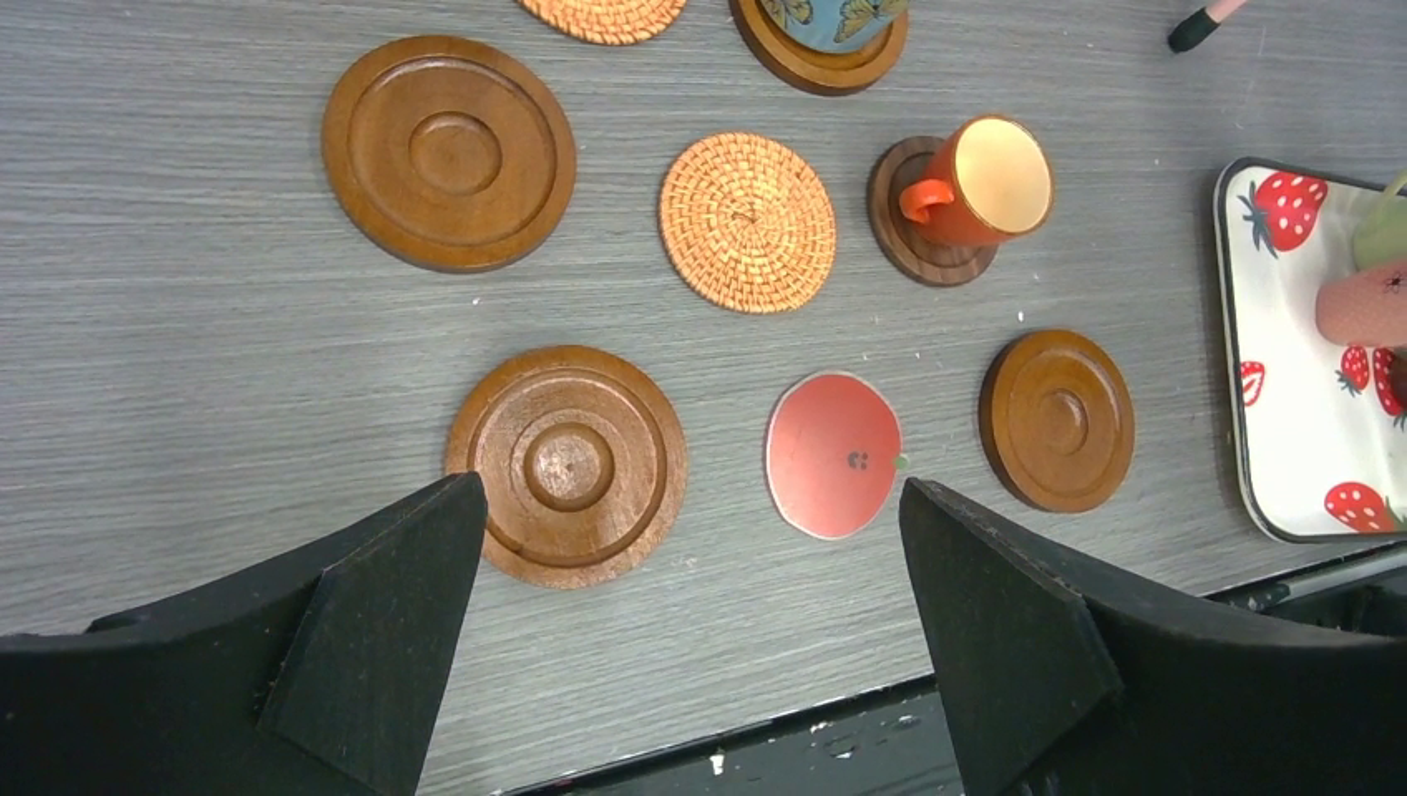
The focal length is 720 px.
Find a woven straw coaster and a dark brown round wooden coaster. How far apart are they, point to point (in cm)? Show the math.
Woven straw coaster: at (745, 203), depth ≈ 37.2 cm
Dark brown round wooden coaster: at (447, 131), depth ≈ 32.5 cm
Difference across the image ≈ 14.1 cm
Depth difference = 37.2 - 32.5 = 4.7 cm
Total distance = √(difference across the image² + depth difference²) = √(14.1² + 4.7²) = 14.9 cm
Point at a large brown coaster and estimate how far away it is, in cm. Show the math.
Pixel: (1057, 405)
Edges: (1056, 330), (1056, 511)
Apparent size = 511 - 330 = 181 px
Real size ≈ 10.7 cm
Depth = focal length · real size / apparent size = 720 · 10.7 / 181 = 42.6 cm
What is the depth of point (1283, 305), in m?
0.509
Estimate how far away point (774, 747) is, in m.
0.350
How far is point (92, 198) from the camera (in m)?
0.283
